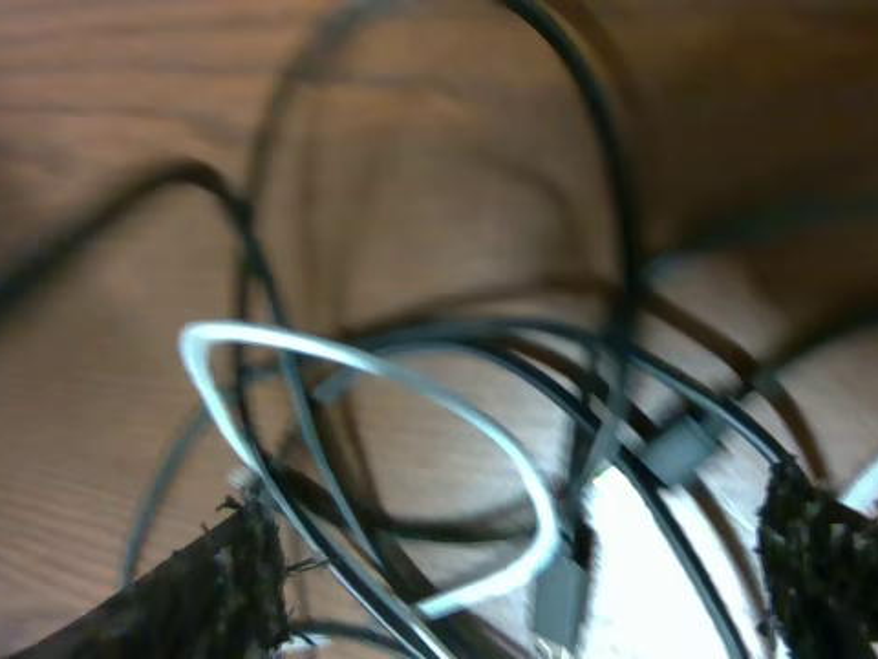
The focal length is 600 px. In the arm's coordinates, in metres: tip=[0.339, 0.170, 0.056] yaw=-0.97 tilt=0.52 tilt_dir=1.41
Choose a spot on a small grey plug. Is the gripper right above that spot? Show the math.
Small grey plug: at (560, 586)
Going straight down, the gripper lands at: (598, 441)
Gap right in the picture ≈ -0.011 m
Gap up in the picture ≈ -0.044 m
Picture right, in the arm's axes = (cos(yaw), sin(yaw)) = (cos(-0.97), sin(-0.97)) = (0.565, -0.825)
Picture up, in the arm's axes = (-sin(yaw), cos(yaw)) = (0.825, 0.565)
Move = gap right × picture right + gap up × picture up = -0.011 × (0.565, -0.825) + (-0.044) × (0.825, 0.565) = (-0.043, -0.016) m
Goal = tip + move = (0.339, 0.170) + (-0.043, -0.016) = (0.296, 0.154) m
Distance to move = √((-0.043)² + (-0.016)²) = 0.046 m
Lined up (within 0.02 m)? 0.046 ≥ 0.02, so no
